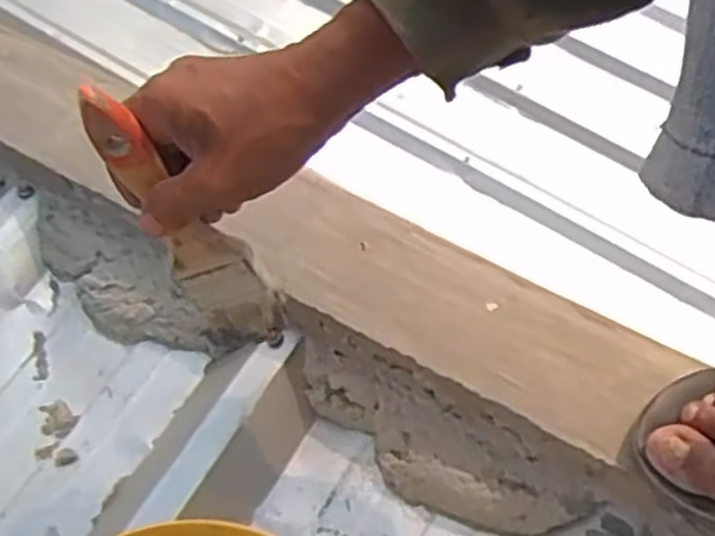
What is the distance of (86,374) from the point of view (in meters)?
0.634

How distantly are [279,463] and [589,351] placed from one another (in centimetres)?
21.6

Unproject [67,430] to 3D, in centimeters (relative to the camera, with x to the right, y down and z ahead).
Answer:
(-20.3, 11.4, 61.0)

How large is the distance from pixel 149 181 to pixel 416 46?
148 millimetres

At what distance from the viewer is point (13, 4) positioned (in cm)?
199.6

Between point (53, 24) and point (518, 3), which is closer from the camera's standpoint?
point (518, 3)

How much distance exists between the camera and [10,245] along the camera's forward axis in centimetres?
67.3

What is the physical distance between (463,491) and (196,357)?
0.218 m

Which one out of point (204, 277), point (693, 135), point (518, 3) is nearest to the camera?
point (693, 135)

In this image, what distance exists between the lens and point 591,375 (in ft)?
1.716

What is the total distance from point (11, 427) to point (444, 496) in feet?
1.019

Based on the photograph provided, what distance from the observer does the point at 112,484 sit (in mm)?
583

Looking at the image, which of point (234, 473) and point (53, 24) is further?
point (53, 24)

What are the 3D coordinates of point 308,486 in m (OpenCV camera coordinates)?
(-0.032, 0.145, 0.570)

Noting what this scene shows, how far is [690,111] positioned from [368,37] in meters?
0.201

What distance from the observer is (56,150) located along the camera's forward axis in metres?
0.660

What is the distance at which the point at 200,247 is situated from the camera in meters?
0.473

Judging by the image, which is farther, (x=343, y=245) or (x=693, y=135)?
(x=343, y=245)

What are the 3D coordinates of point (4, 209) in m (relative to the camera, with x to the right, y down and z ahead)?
(-0.274, -0.046, 0.678)

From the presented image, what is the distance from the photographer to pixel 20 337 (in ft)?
2.144

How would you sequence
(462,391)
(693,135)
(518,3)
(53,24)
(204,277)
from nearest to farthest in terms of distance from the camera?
1. (693,135)
2. (518,3)
3. (204,277)
4. (462,391)
5. (53,24)

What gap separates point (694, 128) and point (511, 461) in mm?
357

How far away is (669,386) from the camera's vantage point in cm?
50.1
